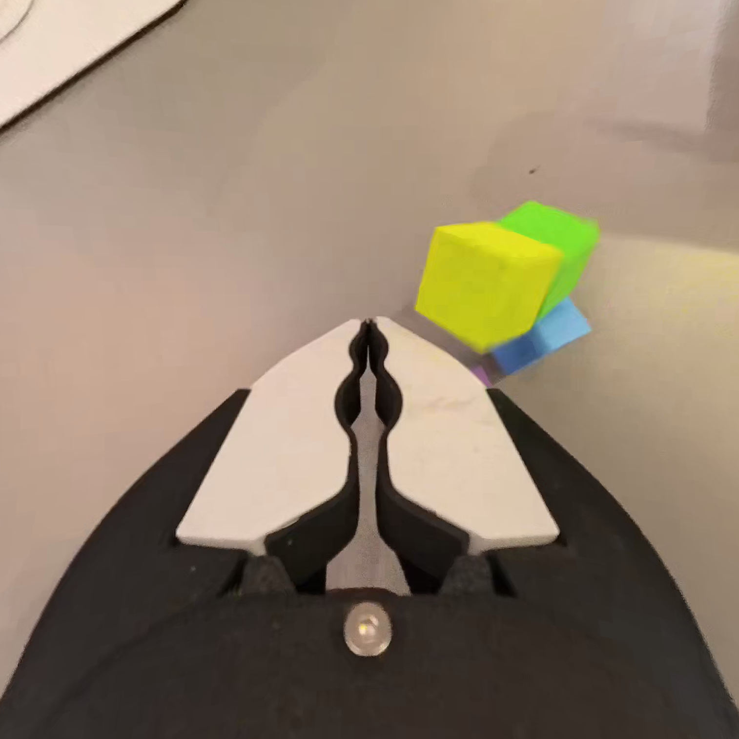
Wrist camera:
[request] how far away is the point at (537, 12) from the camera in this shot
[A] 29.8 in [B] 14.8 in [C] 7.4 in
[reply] [C] 7.4 in
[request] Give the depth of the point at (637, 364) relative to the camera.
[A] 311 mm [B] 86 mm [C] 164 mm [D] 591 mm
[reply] [C] 164 mm
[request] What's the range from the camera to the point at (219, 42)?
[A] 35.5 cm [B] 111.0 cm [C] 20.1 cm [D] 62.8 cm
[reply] [C] 20.1 cm
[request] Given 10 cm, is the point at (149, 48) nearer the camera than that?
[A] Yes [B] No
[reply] [B] No
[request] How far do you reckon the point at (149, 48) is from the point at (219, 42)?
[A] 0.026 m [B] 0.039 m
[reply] [B] 0.039 m
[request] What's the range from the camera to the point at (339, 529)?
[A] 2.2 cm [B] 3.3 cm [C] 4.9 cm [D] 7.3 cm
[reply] [D] 7.3 cm
